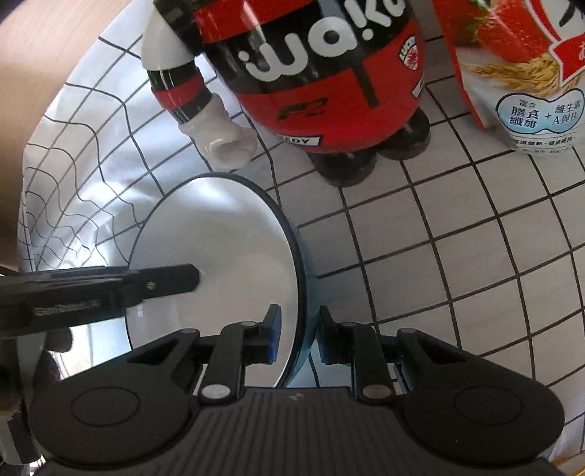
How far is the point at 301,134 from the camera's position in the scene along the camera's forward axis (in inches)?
4.52

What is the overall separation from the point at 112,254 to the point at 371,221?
27.5 cm

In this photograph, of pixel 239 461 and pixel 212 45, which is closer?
pixel 239 461

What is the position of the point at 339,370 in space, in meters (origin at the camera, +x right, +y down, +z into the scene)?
(0.028, 0.081, 0.163)

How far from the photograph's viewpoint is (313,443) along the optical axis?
41 mm

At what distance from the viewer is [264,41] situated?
6.8 cm

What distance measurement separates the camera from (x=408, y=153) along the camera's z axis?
0.542 ft

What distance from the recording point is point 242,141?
12.2cm

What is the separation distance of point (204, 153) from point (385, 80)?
8.8 cm

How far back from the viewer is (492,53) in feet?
0.208

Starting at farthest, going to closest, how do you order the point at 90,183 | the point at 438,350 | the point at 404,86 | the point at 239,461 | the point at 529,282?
the point at 90,183 > the point at 529,282 > the point at 404,86 > the point at 438,350 > the point at 239,461

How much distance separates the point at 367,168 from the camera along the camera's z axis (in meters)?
0.176

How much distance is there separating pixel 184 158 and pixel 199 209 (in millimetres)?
89

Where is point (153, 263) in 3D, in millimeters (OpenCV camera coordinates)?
(-88, 11, 151)

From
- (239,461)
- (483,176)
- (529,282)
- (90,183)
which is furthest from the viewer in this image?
(90,183)

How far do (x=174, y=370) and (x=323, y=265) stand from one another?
0.133 m

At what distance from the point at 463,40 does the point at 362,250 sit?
13.6cm

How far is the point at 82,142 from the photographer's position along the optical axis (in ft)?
0.652

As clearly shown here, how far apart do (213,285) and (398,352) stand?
0.381 feet

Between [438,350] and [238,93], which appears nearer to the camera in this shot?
[438,350]

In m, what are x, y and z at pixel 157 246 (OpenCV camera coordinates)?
(-0.084, 0.001, 0.150)

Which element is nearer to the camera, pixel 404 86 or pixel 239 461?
pixel 239 461

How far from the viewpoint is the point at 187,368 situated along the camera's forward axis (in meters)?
0.069
